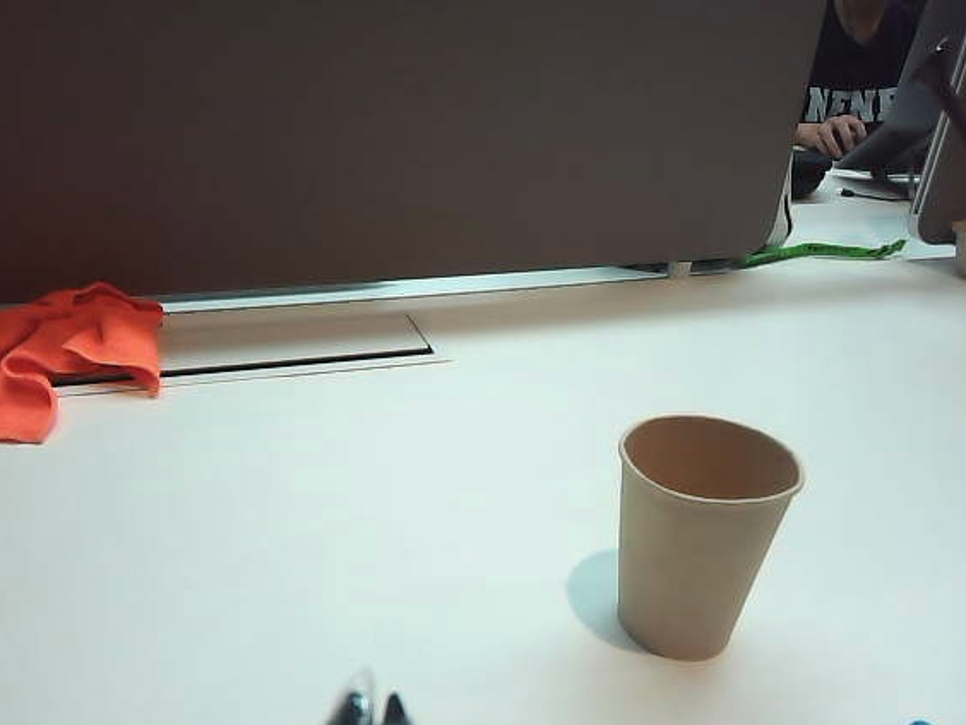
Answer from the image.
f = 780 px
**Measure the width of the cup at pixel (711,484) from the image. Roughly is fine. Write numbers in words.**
six centimetres

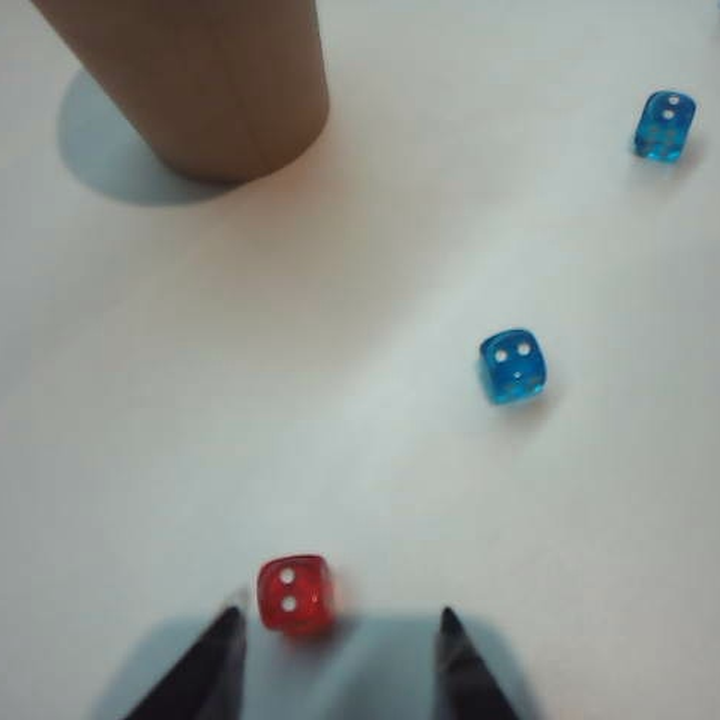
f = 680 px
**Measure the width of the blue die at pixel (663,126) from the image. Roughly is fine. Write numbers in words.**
one centimetre

